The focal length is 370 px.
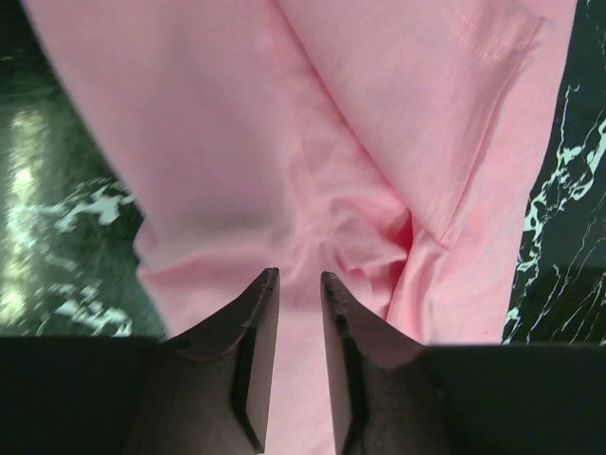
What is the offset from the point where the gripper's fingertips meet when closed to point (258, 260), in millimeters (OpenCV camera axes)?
(-19, -6, 18)

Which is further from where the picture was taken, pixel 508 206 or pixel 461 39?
pixel 508 206

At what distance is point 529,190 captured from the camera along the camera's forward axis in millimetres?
225

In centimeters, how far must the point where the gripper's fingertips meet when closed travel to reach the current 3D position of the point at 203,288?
4.5

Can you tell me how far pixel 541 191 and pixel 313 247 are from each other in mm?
171

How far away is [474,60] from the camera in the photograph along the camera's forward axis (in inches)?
6.04

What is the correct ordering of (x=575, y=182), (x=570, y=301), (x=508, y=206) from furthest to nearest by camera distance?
(x=570, y=301), (x=575, y=182), (x=508, y=206)

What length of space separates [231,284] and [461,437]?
0.136 meters

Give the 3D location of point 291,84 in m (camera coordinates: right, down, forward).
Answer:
(-0.005, -0.058, 0.148)

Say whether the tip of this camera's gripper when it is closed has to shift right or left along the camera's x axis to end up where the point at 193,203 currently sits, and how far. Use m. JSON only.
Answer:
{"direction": "left", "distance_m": 0.043}

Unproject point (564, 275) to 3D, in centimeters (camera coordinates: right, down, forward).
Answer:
(21.5, 3.7, 30.1)

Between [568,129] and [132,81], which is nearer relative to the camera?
[132,81]

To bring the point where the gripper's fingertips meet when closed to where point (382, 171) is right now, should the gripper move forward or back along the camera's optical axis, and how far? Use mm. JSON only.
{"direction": "forward", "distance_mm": 19}

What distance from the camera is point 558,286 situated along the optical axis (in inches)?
11.98

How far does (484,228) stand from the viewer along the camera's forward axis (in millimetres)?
214

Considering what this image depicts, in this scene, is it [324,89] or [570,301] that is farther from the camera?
[570,301]

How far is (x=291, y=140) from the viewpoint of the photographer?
0.153 metres

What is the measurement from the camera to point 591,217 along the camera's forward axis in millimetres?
283

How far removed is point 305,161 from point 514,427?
13.7 centimetres

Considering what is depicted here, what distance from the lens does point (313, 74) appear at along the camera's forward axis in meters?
0.150

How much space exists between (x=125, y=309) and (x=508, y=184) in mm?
208

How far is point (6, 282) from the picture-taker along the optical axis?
0.137 metres

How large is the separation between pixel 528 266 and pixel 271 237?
0.214 m

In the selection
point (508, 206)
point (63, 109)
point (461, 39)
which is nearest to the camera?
point (63, 109)

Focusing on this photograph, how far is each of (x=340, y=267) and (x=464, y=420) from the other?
0.144 meters

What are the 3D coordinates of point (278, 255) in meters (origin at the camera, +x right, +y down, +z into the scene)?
(-0.012, 0.011, 0.171)

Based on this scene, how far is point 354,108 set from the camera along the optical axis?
14.9 centimetres
